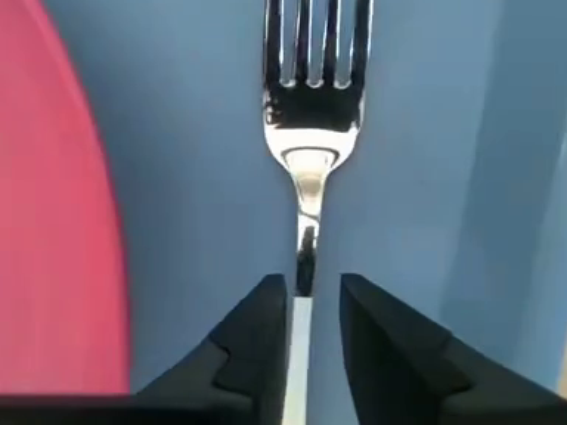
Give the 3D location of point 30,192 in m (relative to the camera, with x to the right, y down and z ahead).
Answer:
(-0.069, -0.005, 0.128)

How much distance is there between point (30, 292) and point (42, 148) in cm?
4.0

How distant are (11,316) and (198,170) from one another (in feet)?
0.22

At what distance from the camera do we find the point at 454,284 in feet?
0.40

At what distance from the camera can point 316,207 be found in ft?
0.40

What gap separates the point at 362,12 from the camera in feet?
0.38

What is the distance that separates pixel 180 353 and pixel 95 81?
2.97 inches

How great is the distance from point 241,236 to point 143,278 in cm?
2.9

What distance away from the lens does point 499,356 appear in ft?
0.40

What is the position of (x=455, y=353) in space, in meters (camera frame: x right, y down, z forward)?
(0.024, 0.020, 0.067)

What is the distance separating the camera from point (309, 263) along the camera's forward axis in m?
0.12

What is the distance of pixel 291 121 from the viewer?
120mm

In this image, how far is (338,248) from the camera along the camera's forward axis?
0.12m

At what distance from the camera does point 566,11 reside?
11.4 cm

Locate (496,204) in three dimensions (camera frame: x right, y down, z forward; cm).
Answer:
(5.3, -0.2, 11.9)

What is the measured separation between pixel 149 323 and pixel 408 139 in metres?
0.08

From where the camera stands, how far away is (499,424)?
0.151 ft

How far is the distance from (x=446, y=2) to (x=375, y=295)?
2.99 inches
